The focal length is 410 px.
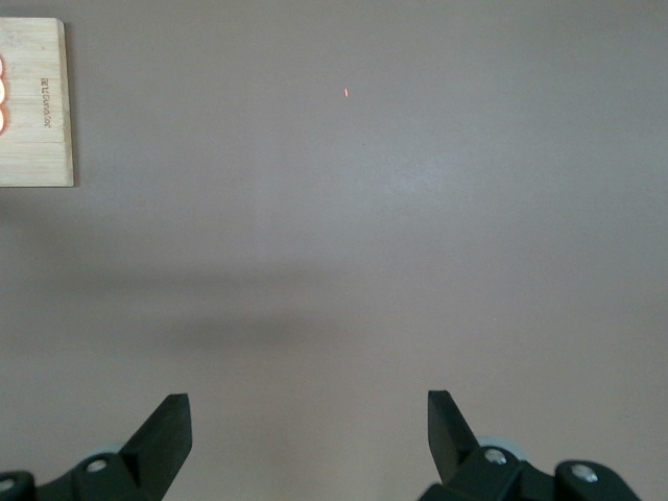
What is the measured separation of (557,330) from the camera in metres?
0.626

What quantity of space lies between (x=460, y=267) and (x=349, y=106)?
0.296 metres

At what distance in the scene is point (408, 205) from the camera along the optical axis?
0.611 metres

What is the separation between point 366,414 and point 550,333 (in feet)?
1.034

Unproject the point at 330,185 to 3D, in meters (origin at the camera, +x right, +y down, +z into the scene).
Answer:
(-0.010, -0.101, 0.609)

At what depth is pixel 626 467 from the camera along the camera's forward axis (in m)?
0.644

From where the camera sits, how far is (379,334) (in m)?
0.628

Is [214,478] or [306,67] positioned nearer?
[306,67]

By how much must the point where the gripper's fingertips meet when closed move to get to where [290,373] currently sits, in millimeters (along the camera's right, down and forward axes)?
(-61, 130, 470)

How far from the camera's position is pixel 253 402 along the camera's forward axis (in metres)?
0.638

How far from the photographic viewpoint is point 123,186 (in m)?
0.611

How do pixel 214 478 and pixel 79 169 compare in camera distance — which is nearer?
pixel 79 169

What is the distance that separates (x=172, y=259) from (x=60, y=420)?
1.060 feet

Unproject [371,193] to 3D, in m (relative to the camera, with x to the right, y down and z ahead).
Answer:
(0.052, -0.088, 0.610)

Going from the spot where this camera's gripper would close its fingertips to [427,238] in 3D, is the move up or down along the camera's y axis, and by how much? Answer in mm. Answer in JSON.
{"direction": "up", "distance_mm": 81}

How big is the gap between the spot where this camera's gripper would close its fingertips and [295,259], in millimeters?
461

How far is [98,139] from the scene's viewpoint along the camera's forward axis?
60.5 centimetres

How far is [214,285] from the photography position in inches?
24.53

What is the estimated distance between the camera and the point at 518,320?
2.052 feet

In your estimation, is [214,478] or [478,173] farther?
[214,478]

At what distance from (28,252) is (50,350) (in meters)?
0.158

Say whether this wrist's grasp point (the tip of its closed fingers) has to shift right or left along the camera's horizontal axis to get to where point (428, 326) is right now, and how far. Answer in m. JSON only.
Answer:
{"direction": "right", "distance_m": 0.153}

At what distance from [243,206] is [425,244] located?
11.10 inches

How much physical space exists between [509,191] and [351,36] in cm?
33.1

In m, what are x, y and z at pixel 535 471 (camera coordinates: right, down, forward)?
(0.053, 0.058, 0.106)
